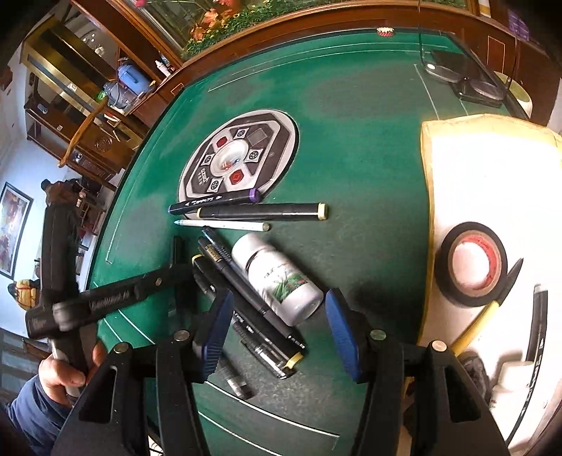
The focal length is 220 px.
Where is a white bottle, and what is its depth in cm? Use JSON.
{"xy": [272, 273], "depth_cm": 15.8}
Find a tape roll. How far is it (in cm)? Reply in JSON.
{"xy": [465, 233], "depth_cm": 11.1}
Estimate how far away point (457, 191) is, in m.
0.132
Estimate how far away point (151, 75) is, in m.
1.056
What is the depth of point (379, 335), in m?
0.074
